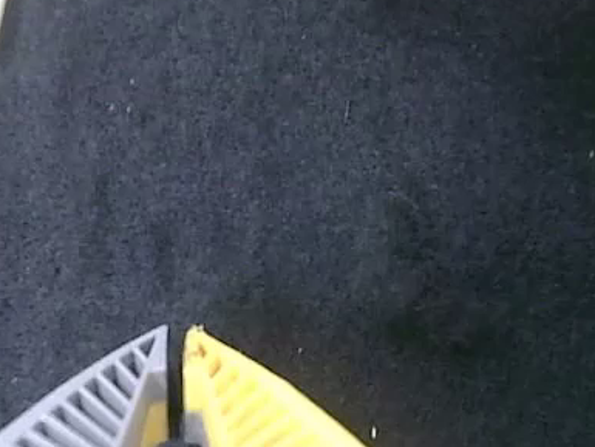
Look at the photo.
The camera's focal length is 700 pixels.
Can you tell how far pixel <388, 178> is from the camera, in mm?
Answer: Around 138 millimetres
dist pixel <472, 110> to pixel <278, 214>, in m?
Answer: Around 0.041 metres
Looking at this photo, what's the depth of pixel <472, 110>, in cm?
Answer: Around 13.8 centimetres
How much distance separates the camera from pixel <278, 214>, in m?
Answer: Around 0.137 metres
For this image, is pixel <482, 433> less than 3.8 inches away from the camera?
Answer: No
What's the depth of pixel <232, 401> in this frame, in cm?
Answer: Around 10.6 centimetres
